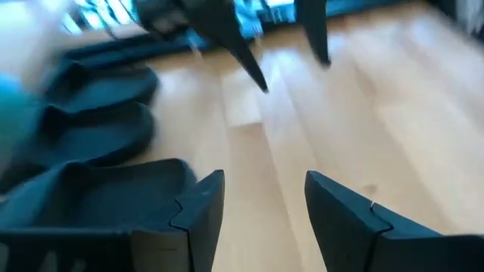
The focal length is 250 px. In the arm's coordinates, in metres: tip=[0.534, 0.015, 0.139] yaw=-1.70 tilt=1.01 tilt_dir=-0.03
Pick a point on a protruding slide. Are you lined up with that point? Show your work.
Protruding slide: at (91, 188)
Where the gripper would land if lowered straight down: (279, 251)
Error right in the image: about -0.193 m
Error up in the image: about 0.064 m
Image right, in the arm's axes = (cos(yaw), sin(yaw)) = (cos(-1.70), sin(-1.70)) = (-0.129, -0.992)
Image up, in the arm's axes = (-sin(yaw), cos(yaw)) = (0.992, -0.129)
Move = error right * image right + error up * image up = -0.193 * (-0.129, -0.992) + 0.064 * (0.992, -0.129) = (0.088, 0.183) m
Goal = tip + move = (0.534, 0.015) + (0.088, 0.183) = (0.622, 0.198) m
Length of the move = sqrt(0.088^2 + 0.183^2) = 0.203 m
Lined up (within 0.02 m)? 0.203 >= 0.02, so no
